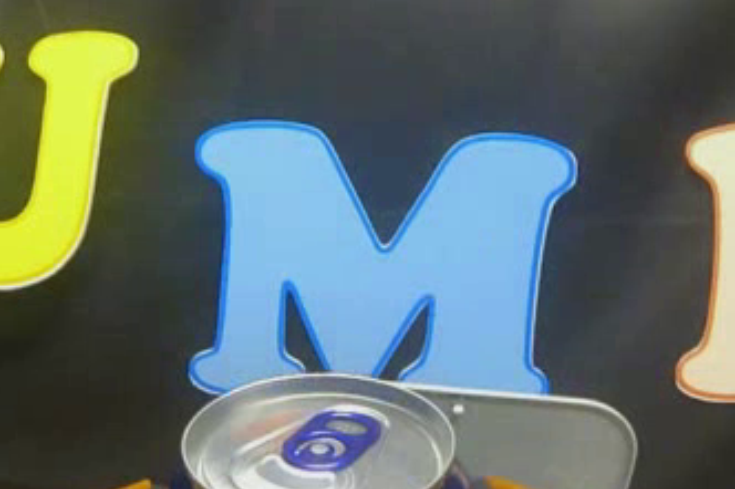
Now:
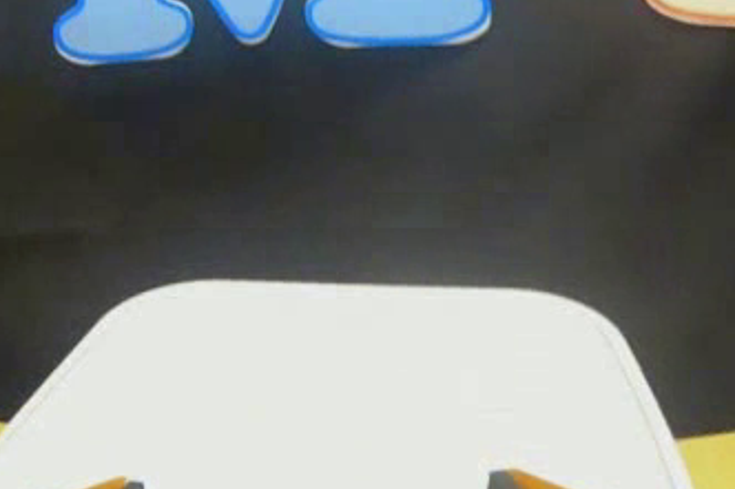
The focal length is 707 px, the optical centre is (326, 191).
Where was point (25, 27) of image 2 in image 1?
[165, 349]
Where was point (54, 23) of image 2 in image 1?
[191, 358]
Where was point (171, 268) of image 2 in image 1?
out of view
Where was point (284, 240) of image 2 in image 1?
out of view
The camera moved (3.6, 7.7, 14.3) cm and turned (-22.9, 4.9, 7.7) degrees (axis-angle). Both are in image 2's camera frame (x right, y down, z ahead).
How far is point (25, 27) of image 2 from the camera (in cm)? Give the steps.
In image 1: (165, 349)
Lens distortion: too large to triangulate
Estimated depth ≈ 50.0 cm
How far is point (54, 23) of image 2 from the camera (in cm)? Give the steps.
In image 1: (191, 358)
Lens distortion: too large to triangulate
Estimated depth ≈ 49.9 cm
